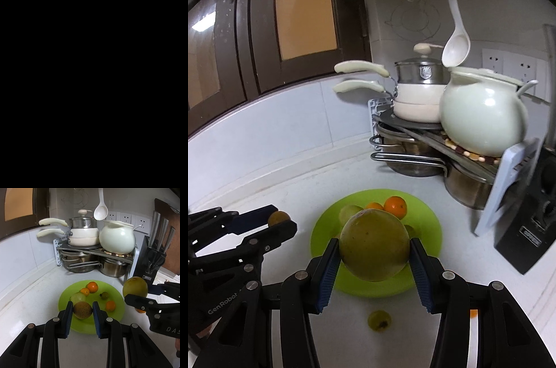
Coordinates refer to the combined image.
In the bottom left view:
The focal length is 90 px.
What's the camera depth reading for the brown fruit at <82, 310>, in inches? A rough figure will do.
=> 4
Which of the green plate at <117, 297> or pixel <80, 308> is the shorter distance from the camera?
=> pixel <80, 308>
Please estimate how far the brown fruit at <82, 310> lies from the oranges at <92, 287>. Answer in inches. A rough figure will do.
=> 8
distance camera pixel <139, 306>
Answer in inches. A rough figure will do.
=> 4
Find the depth of the oranges at <92, 287>. Answer in inches. A rough figure will do.
=> 12
How far is the green plate at <117, 297> to pixel <113, 286>, in inches? A rough figure will do.
=> 3
